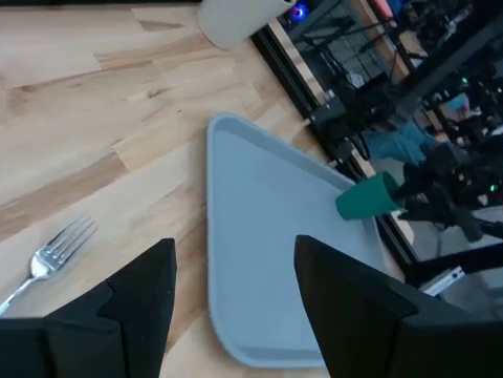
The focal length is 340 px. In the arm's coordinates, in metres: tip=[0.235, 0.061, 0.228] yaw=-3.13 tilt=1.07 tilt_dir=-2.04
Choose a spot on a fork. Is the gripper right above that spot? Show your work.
Fork: pixel (49, 258)
Where the gripper would land: (22, 335)
Gap right in the picture ≈ 0.006 m
Gap up in the picture ≈ 0.065 m
Picture right, in the arm's axes = (cos(yaw), sin(yaw)) = (cos(-3.13), sin(-3.13)) = (-1.000, -0.012)
Picture up, in the arm's axes = (-sin(yaw), cos(yaw)) = (0.012, -1.000)
Move = gap right × picture right + gap up × picture up = 0.006 × (-1.000, -0.012) + 0.065 × (0.012, -1.000) = (-0.005, -0.065) m
New position = tip + move = (0.235, 0.061) + (-0.005, -0.065) = (0.230, -0.004) m
Distance to move = √((-0.005)² + (-0.065)²) = 0.065 m
Lined up (within 0.02 m)? 0.065 ≥ 0.02, so no
